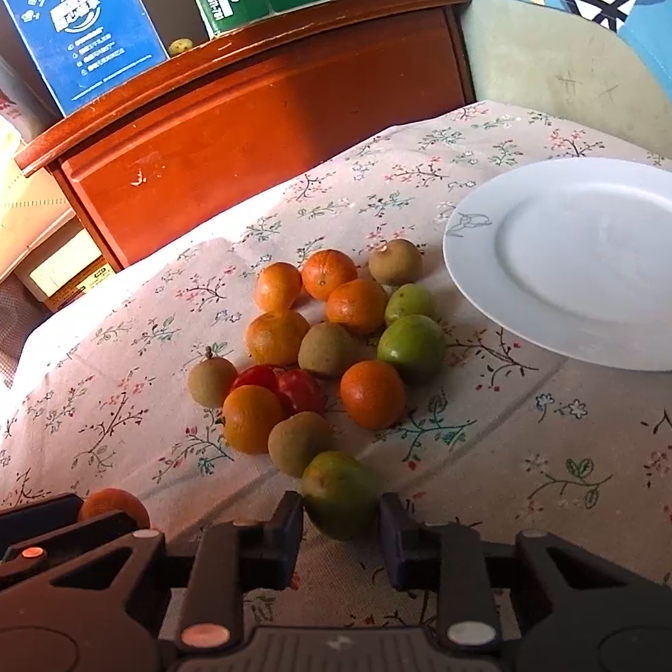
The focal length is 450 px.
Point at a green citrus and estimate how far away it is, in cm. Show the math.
Location: (339, 493)
Endpoints: (326, 452), (356, 537)
Size in pixels = √((356 - 326)² + (537 - 452)²) = 90 px
True size ≈ 3.3 cm
Distance from the camera = focal length × true size / size in pixels = 450 × 3.3 / 90 = 16.5 cm
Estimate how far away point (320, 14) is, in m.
0.310
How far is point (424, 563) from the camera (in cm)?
9.1
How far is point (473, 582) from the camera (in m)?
0.072
